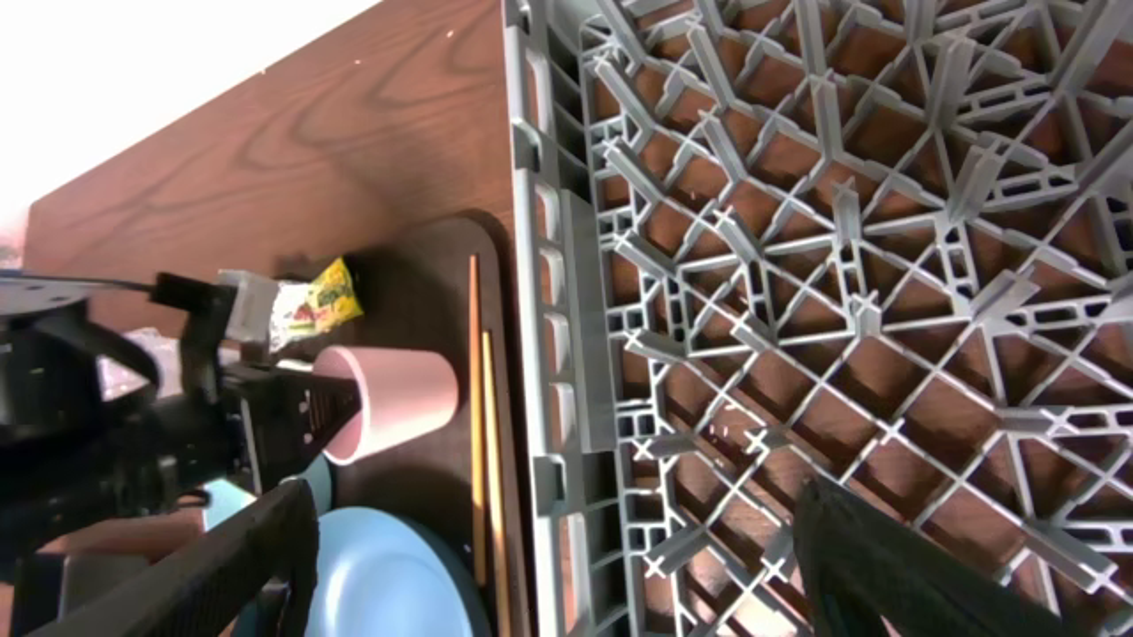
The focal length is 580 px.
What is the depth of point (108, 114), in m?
0.691
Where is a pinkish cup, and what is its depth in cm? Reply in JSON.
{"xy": [402, 377], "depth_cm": 39.4}
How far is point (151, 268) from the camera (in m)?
0.683
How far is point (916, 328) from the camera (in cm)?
29.9
